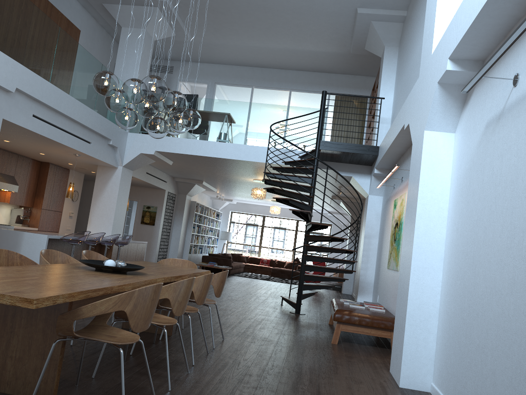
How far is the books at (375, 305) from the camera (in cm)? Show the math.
Endpoints: (363, 304), (384, 307)
True size ~ 32.0 cm
Size in the image = sqrt((384 - 363)**2 + (307 - 304)**2) = 21 px
Focal length ~ 460 px
Depth = focal length * true size / size in the image = 460 * 32.0 / 21 = 701.0 cm
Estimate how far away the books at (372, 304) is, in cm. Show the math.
Endpoints: (363, 304), (381, 304)
True size ~ 28.9 cm
Size in the image = 381 - 363 = 18 px
Depth = focal length * true size / size in the image = 460 * 28.9 / 18 = 738.6 cm
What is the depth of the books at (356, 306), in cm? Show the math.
Endpoints: (349, 304), (365, 308)
True size ~ 24.6 cm
Size in the image = sqrt((365 - 349)**2 + (308 - 304)**2) = 16 px
Depth = focal length * true size / size in the image = 460 * 24.6 / 16 = 707.2 cm
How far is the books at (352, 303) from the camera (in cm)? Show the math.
Endpoints: (343, 302), (360, 303)
True size ~ 25.9 cm
Size in the image = sqrt((360 - 343)**2 + (303 - 302)**2) = 17 px
Depth = focal length * true size / size in the image = 460 * 25.9 / 17 = 700.8 cm
